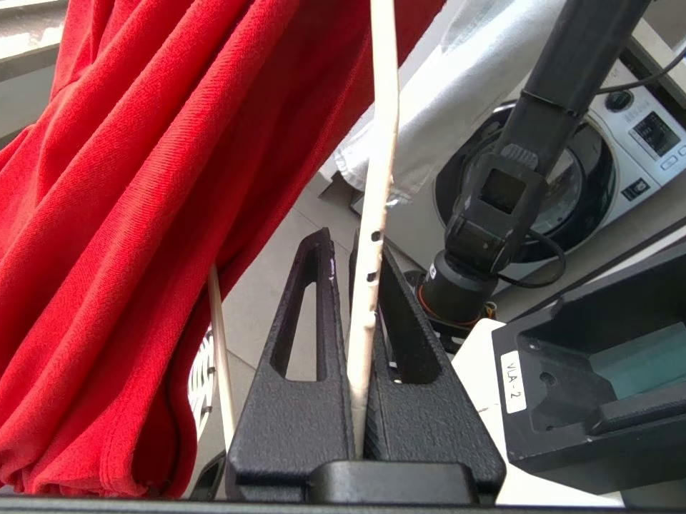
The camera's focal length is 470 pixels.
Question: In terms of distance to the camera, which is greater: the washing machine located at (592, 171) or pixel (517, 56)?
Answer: washing machine located at (592, 171)

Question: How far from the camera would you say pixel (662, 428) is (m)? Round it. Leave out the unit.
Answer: 0.20

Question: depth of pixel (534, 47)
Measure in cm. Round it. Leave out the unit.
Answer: 61

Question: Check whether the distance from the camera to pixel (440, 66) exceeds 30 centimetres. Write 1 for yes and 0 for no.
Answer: 1

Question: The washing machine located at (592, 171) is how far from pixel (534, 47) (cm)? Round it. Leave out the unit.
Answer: 83

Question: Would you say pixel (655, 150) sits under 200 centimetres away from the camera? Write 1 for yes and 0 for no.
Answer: 1

